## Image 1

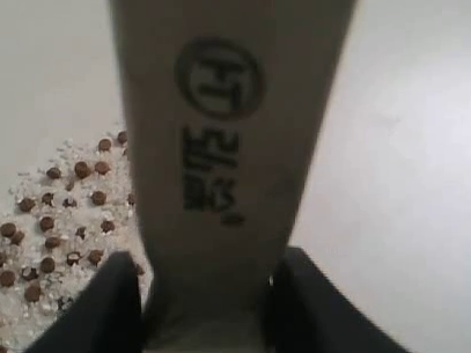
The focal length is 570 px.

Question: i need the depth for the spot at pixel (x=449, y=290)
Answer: about 32.6cm

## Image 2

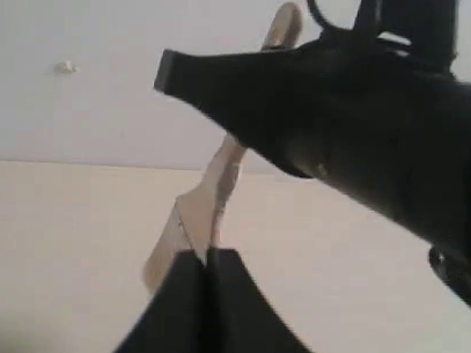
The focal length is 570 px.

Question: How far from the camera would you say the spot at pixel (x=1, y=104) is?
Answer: about 66.1cm

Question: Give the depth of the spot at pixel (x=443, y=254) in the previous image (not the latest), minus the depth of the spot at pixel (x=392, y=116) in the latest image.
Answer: 13.6cm

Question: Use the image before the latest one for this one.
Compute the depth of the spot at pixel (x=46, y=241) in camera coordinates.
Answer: about 29.6cm

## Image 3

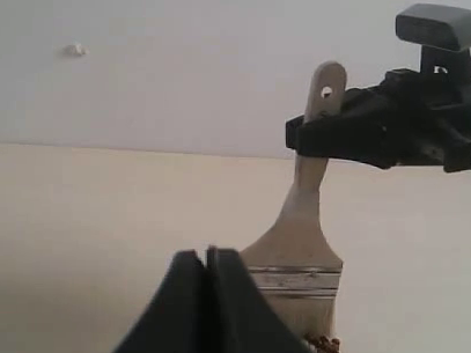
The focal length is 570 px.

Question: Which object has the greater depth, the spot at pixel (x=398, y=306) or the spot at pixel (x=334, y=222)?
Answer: the spot at pixel (x=334, y=222)

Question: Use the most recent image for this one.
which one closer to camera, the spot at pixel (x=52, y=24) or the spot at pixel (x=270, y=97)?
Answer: the spot at pixel (x=52, y=24)

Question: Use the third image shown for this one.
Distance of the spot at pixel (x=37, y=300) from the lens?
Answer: about 45.2cm

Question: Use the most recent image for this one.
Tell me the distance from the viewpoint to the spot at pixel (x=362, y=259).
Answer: about 63.8cm

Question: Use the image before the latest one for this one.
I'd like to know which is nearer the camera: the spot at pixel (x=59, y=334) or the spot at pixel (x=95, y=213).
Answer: the spot at pixel (x=59, y=334)

